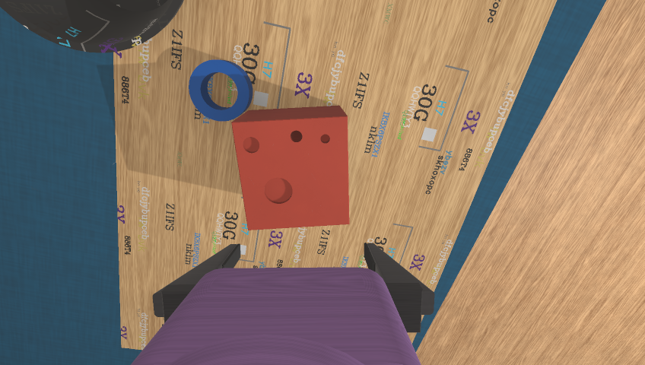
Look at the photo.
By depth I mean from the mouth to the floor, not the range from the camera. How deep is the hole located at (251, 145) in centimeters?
0.3
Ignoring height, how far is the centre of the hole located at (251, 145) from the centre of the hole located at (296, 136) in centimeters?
3.6
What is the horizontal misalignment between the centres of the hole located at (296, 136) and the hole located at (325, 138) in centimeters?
2.2
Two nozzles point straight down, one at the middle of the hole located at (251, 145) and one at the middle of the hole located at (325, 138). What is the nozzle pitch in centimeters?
5.7
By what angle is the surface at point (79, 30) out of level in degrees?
68
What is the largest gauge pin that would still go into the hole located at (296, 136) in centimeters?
0.9
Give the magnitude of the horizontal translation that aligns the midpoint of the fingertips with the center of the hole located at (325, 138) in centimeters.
4.7
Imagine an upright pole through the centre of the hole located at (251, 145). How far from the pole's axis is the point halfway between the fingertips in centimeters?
5.6
